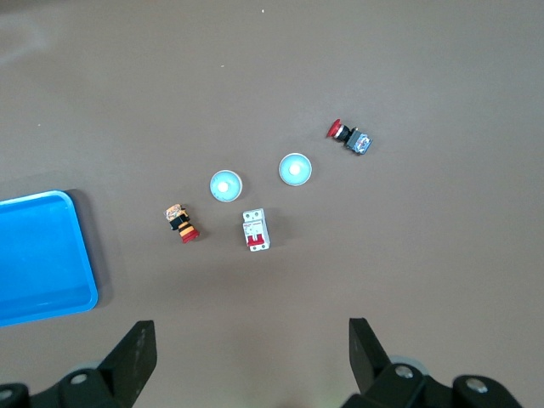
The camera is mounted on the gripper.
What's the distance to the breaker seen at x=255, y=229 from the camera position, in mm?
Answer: Roughly 614 mm from the viewpoint.
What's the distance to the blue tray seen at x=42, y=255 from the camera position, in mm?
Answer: Roughly 712 mm from the viewpoint.
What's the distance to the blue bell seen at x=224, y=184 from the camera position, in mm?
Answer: Roughly 638 mm from the viewpoint.
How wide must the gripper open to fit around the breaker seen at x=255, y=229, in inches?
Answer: roughly 1.7 in
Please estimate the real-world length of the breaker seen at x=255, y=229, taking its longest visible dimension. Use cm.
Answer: I'd put the breaker seen at x=255, y=229 at 7.8 cm.
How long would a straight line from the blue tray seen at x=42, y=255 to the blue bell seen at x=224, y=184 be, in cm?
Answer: Roughly 44.4 cm.
